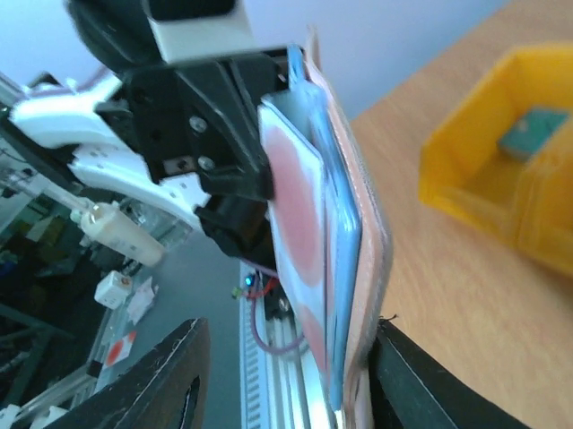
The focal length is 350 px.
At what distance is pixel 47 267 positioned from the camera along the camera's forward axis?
4764 mm

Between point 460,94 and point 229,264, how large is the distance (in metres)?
0.450

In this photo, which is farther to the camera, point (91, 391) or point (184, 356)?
point (91, 391)

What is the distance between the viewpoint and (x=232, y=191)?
162 mm

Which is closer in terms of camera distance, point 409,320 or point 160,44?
point 160,44

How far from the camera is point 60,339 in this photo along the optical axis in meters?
3.251

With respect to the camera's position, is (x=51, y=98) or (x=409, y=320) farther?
(x=51, y=98)

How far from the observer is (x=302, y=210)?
99 mm

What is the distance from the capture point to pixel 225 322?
1.729 ft

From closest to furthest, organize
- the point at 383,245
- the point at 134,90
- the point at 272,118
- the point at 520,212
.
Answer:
the point at 383,245, the point at 272,118, the point at 134,90, the point at 520,212

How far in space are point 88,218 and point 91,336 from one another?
2871 millimetres

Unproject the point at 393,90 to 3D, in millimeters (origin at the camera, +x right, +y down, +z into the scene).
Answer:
(188, -220, 619)

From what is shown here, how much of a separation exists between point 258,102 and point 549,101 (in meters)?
0.357

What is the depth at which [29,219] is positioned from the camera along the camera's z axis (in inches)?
187.62

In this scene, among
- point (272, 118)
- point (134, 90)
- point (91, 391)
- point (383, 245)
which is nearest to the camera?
point (383, 245)

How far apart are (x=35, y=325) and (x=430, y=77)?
12.403 feet

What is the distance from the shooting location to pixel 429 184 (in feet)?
1.224

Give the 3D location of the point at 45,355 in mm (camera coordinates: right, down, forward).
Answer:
(-2161, 1262, 3119)

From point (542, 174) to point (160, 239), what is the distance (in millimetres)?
825

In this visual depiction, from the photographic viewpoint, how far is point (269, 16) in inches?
23.64

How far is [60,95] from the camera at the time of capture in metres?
0.370

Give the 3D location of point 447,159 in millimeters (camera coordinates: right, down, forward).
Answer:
(170, -58, 371)

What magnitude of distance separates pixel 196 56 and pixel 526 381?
12.26 inches
